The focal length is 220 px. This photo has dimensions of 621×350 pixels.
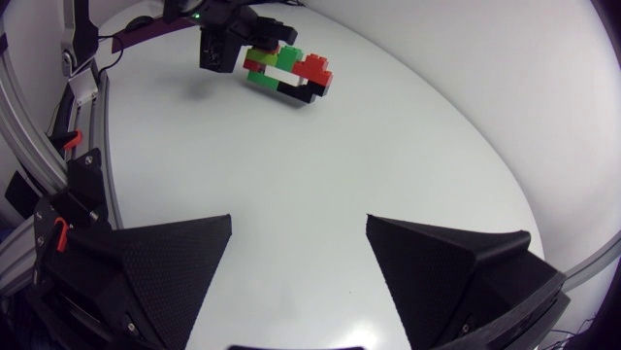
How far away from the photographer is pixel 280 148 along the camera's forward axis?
332mm

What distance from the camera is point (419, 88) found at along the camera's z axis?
0.585 meters

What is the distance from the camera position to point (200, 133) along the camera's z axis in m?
0.316

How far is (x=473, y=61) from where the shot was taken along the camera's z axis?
47.7cm

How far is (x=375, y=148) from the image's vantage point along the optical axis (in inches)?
14.80

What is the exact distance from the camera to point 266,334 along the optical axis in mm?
180

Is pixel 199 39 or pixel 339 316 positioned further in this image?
pixel 199 39

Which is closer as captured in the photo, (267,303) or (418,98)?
(267,303)

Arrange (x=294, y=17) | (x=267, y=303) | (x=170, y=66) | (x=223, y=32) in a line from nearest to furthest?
(x=267, y=303)
(x=223, y=32)
(x=170, y=66)
(x=294, y=17)

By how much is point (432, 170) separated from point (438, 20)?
52.4 cm

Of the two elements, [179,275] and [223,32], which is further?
[223,32]

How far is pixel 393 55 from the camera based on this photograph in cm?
70.6

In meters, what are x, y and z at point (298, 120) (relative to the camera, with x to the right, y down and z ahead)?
(-0.007, -0.075, 0.375)

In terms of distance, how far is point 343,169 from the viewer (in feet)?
1.088

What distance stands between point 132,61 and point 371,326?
2.391 feet

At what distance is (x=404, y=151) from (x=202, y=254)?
39.4cm

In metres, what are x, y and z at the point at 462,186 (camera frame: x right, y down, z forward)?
(0.336, 0.047, 0.374)

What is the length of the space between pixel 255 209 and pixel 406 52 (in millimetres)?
739

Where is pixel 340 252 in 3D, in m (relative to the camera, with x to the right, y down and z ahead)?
(0.047, 0.109, 0.254)

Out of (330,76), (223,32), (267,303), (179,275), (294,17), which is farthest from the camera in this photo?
(294,17)

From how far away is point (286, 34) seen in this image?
0.264m

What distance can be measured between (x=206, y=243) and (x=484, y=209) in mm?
516

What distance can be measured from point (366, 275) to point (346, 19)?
0.924 metres
